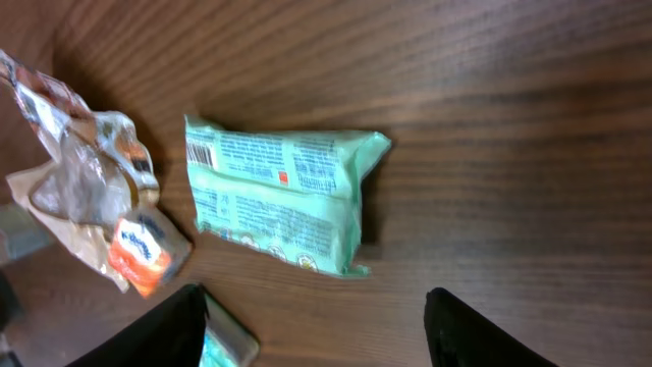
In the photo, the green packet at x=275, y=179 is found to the left of the gripper.
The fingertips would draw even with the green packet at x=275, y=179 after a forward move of 7.9 centimeters.
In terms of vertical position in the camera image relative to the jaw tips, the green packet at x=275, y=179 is further up.
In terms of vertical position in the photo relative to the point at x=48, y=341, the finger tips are further up.
